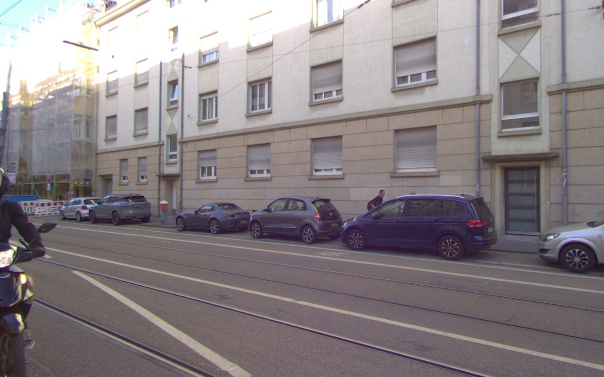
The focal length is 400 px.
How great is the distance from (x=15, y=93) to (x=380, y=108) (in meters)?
37.6

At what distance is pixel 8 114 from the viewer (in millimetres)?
39097

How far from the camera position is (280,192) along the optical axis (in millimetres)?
19279

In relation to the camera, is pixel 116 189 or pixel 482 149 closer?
pixel 482 149

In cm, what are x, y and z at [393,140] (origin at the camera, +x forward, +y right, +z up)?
(1561, 356, 183)

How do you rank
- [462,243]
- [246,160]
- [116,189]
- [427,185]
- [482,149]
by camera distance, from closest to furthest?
[462,243]
[482,149]
[427,185]
[246,160]
[116,189]

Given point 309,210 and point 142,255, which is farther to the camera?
point 309,210

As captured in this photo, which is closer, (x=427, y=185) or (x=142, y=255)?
(x=142, y=255)

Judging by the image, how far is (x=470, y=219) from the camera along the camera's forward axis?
998cm

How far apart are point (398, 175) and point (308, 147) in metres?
4.62

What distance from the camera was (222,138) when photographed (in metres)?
22.1

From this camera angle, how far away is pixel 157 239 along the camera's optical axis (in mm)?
14423

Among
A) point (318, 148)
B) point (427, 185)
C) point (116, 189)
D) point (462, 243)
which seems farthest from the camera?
point (116, 189)

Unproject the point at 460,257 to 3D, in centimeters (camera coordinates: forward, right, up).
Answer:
(1017, 399, -170)

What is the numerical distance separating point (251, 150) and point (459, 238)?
1299cm

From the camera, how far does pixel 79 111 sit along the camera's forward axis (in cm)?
3094

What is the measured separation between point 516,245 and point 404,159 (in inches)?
205

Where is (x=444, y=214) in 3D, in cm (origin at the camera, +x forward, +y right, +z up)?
(1068, 377, -68)

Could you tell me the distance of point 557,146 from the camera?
1214 cm

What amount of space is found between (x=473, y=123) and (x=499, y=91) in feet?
4.19

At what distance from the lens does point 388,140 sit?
1571cm

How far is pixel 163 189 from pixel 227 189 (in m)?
6.11

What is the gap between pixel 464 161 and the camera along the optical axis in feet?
45.5
